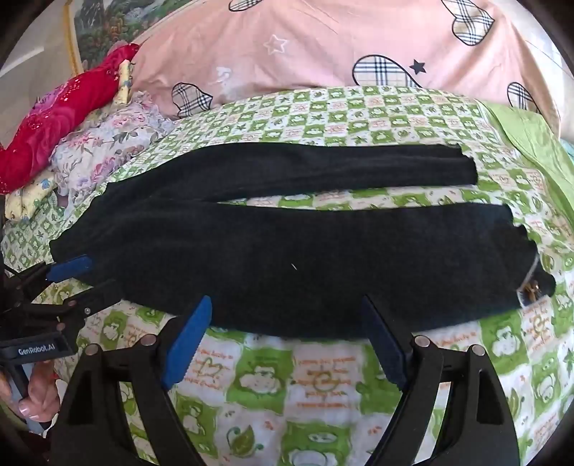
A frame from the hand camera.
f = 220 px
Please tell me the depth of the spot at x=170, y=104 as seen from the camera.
572 millimeters
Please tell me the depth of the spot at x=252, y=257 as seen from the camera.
188 millimeters
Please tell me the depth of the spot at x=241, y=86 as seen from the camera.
480 millimeters
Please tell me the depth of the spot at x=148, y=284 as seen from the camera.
190 millimeters
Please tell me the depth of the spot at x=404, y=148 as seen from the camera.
251 millimeters
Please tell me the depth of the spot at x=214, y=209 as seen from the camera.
248 millimeters
